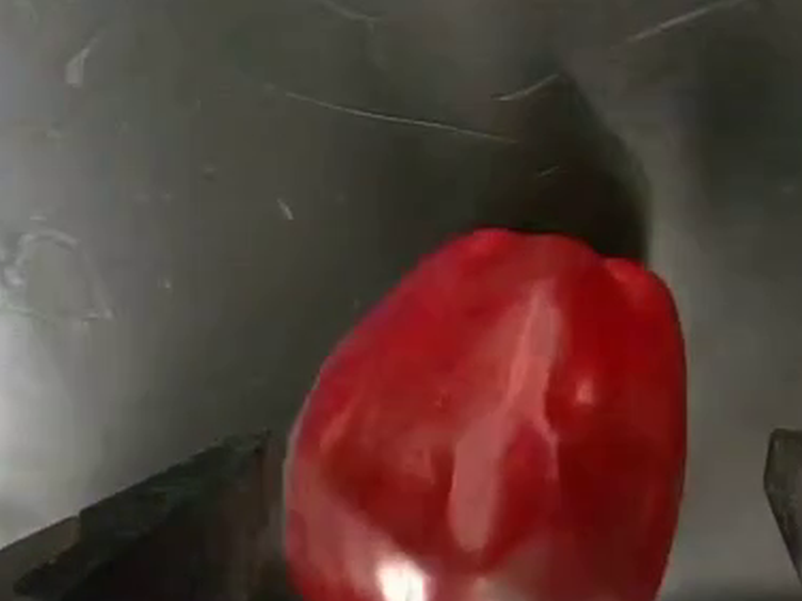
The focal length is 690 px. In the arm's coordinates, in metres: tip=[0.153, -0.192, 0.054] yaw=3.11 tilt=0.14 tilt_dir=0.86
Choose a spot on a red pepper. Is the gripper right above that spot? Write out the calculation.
Red pepper: at (489, 489)
Spot straight below the gripper: (526, 457)
Gap right in the picture ≈ -0.006 m
Gap up in the picture ≈ 0.000 m
Picture right, in the arm's axes = (cos(yaw), sin(yaw)) = (cos(3.11), sin(3.11)) = (-1.000, 0.032)
Picture up, in the arm's axes = (-sin(yaw), cos(yaw)) = (-0.032, -1.000)
Move = gap right × picture right + gap up × picture up = -0.006 × (-1.000, 0.032) + 0.000 × (-0.032, -1.000) = (0.006, 0.000) m
New position = tip + move = (0.153, -0.192) + (0.006, 0.000) = (0.159, -0.192) m
Distance to move = √(0.006² + 0.000²) = 0.006 m
Lined up (within 0.02 m)? 0.006 < 0.02, so yes
